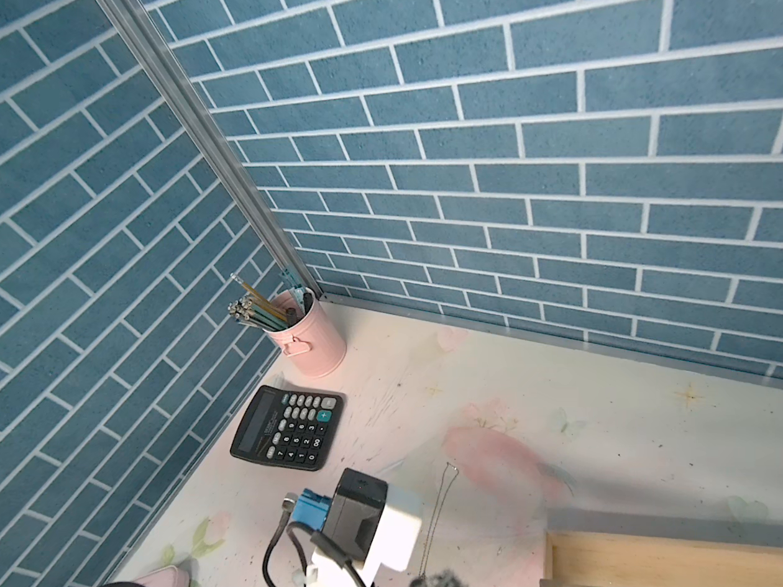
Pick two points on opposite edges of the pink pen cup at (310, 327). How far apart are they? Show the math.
Real span ≈ 8.9 cm
Opposite edges: (282, 351), (326, 315)
Span in pixels = √((326 − 282)² + (351 − 315)²) = 57 px
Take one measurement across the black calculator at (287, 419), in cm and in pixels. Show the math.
Real span ≈ 11.6 cm
Opposite edges: (282, 466), (291, 390)
Span in pixels = √((291 − 282)² + (466 − 390)²) = 77 px
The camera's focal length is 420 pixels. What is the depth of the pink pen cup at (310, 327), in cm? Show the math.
Distance = focal length × real span / span in pixels = 420 × 8.9 / 57 = 65.6 cm
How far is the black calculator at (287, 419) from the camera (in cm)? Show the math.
Distance = focal length × real span / span in pixels = 420 × 11.6 / 77 = 63.3 cm
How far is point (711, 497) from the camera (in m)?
0.450
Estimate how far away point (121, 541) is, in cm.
67.6
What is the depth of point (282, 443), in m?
0.631
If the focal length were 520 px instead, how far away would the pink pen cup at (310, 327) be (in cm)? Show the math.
Distance = focal length × real span / span in pixels = 520 × 8.9 / 57 = 81.2 cm
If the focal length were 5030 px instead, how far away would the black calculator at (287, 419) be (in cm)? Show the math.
Distance = focal length × real span / span in pixels = 5030 × 11.6 / 77 = 757.8 cm
